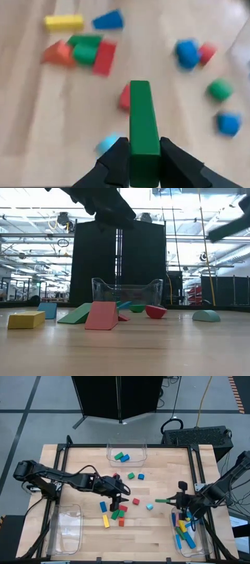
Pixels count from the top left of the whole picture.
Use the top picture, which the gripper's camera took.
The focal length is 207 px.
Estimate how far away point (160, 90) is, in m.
0.37
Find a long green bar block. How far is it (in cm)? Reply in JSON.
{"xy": [140, 130], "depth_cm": 10.3}
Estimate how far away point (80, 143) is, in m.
0.29
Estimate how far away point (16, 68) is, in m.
0.33
